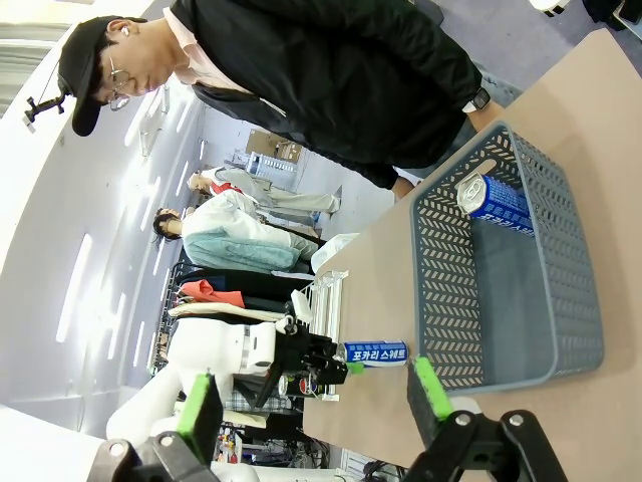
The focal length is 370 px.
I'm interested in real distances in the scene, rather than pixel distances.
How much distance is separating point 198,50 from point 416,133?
0.439 metres

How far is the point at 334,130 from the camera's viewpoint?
655 mm

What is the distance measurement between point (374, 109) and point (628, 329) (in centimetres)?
52.9

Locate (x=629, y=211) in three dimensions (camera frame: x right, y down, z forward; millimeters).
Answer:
(355, -46, 302)

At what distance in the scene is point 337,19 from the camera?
49.7 centimetres

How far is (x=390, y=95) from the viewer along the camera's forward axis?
60.5 centimetres

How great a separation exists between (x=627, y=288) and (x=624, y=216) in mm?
84

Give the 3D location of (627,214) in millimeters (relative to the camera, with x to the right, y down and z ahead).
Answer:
(355, -43, 306)

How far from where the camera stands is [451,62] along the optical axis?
1.774 feet

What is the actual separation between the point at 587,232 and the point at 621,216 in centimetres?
5.4

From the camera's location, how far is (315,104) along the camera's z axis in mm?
599

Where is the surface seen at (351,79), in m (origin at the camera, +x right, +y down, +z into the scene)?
(0.061, -0.295, 0.577)

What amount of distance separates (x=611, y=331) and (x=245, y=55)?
0.649m

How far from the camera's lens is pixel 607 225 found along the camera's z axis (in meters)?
0.335

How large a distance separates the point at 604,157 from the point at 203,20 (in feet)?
2.061

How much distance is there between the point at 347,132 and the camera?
0.653 meters

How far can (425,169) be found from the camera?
788mm

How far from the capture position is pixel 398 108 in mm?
626
